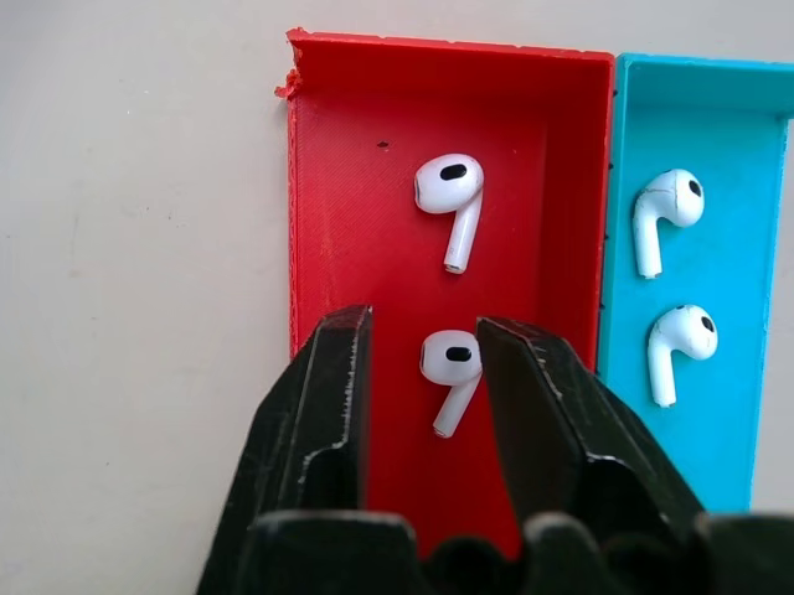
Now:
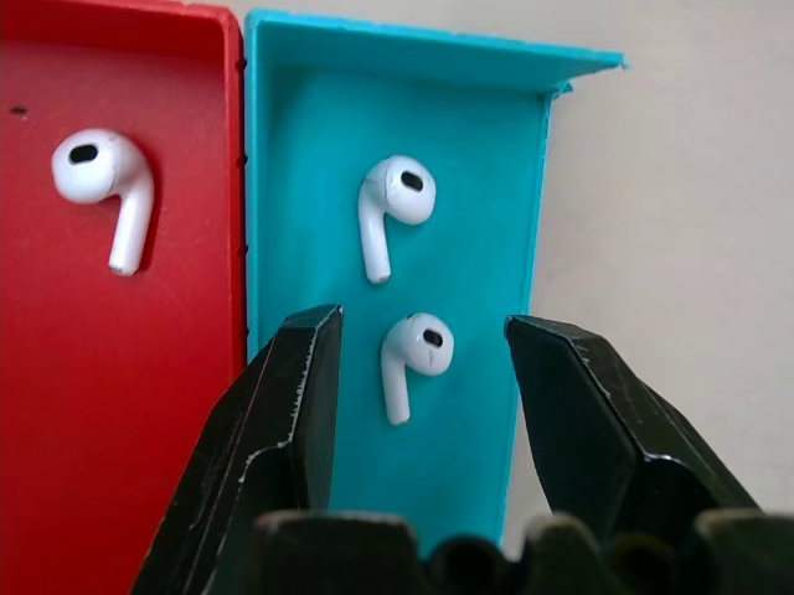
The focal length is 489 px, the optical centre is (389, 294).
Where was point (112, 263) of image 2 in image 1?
[447, 262]
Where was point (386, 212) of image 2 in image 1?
[662, 217]
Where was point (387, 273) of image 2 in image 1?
[659, 270]
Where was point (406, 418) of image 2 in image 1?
[673, 401]
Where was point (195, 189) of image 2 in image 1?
[507, 202]
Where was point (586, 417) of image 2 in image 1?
on the gripper
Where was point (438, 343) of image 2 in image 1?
[711, 330]
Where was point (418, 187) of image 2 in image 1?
[698, 194]
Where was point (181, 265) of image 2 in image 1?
[490, 266]
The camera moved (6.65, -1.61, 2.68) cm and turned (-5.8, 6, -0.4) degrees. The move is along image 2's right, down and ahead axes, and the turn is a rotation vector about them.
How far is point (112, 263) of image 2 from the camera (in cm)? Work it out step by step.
Match in image 1: (447, 262)
Lens distortion: small
Corrected for the turn = (447, 262) rotated by (5.8, -6, 0.4) degrees = (396, 212)
Disparity in x = 396 - 112 = 284 px
Pixels from centre = 396 - 389 = 7 px
Depth = (focal length * move right - pixels from centre * move ahead) / disparity = (489 * 6.65 - 7 * 2.68) / 284 = (3251.85 - 18.76) / 284 = 3233.09 / 284 = 11.4 cm
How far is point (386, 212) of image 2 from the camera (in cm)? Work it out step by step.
Match in image 1: (662, 217)
Lens distortion: small
Corrected for the turn = (662, 217) rotated by (5.8, -6, 0.4) degrees = (604, 172)
Disparity in x = 604 - 386 = 218 px
Pixels from centre = 604 - 389 = 215 px
Depth = (focal length * move right - pixels from centre * move ahead) / disparity = (489 * 6.65 - 215 * 2.68) / 218 = (3251.85 - 576.2) / 218 = 2675.65 / 218 = 12.3 cm
